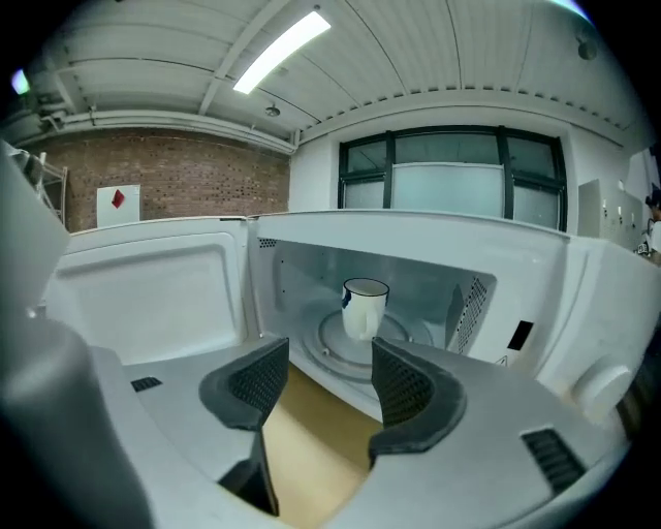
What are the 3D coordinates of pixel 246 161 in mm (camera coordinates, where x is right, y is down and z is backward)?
(-1528, -1876, -2335)

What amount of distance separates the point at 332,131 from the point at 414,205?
6.287 ft

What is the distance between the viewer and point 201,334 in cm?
20.4

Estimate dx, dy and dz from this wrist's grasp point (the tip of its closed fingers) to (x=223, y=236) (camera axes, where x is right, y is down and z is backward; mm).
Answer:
(-158, -98, -105)

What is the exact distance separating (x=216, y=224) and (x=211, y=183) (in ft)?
9.178

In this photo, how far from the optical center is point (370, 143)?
7.678 ft

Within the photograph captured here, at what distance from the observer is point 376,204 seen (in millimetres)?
2484

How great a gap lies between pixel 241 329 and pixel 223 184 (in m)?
2.900

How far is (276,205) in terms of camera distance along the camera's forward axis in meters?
3.049

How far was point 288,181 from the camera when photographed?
10.297 feet

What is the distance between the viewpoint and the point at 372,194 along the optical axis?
8.183 ft

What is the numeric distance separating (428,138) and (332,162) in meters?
1.636

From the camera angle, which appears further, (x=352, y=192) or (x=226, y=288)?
(x=352, y=192)

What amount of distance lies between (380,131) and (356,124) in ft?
1.326

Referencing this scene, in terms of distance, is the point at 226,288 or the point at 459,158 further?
the point at 459,158

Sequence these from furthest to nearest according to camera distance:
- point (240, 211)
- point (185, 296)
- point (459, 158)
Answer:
point (240, 211) → point (459, 158) → point (185, 296)

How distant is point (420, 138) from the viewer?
1.835 metres

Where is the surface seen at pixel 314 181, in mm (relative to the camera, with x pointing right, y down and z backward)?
(-310, -1597, -2764)

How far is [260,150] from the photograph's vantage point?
2.474m

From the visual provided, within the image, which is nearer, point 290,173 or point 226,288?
point 226,288

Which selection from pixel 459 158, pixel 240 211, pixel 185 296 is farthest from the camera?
pixel 240 211

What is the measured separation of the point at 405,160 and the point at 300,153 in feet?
6.863

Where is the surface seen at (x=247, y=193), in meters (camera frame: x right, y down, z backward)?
(-1.523, -1.307, -2.524)

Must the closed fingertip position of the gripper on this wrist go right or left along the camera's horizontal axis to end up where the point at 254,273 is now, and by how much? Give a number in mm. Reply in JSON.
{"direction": "left", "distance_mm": 125}

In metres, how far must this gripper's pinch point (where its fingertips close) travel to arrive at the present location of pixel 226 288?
0.205

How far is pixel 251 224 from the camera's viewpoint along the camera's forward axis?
237mm
